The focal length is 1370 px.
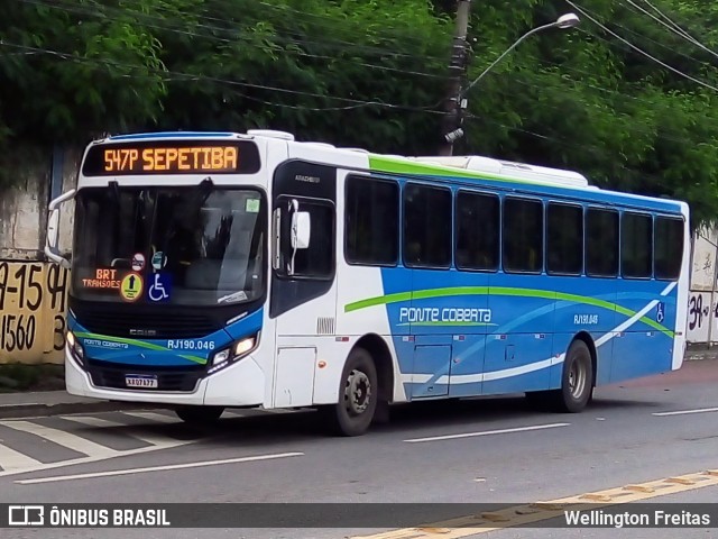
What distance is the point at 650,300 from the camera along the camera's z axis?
21734 mm

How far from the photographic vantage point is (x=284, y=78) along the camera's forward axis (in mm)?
22391

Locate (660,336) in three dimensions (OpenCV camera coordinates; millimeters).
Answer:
(4864, 1078, 22062)

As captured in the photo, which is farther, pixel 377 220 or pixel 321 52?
pixel 321 52

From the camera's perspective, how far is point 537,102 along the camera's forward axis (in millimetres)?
28172

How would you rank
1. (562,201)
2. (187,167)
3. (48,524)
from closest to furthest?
(48,524), (187,167), (562,201)

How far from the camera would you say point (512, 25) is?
97.8ft

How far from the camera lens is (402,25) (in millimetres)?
25172

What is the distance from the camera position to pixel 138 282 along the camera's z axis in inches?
564

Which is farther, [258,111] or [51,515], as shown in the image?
[258,111]

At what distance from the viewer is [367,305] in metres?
15.6

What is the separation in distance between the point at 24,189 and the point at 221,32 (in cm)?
397

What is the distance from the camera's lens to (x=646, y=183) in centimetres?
3216

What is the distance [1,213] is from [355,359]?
766cm

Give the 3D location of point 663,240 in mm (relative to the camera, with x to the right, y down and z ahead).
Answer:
(4929, -463, 22109)

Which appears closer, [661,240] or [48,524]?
[48,524]

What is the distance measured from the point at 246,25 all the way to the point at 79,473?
1149 centimetres

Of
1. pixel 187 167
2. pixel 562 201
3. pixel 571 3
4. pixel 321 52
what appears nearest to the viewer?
pixel 187 167

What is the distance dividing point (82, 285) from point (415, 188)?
422 centimetres

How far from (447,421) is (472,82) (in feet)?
29.6

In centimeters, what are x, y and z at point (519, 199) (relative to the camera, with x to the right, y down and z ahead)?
(218, -95, 1848)

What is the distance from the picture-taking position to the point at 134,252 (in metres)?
14.4

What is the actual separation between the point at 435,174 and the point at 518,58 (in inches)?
501
